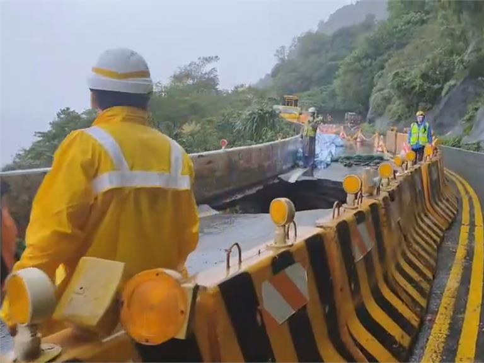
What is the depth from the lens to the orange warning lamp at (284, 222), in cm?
338.3
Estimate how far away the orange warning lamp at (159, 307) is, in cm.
222.1
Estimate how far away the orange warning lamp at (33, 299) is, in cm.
192.7
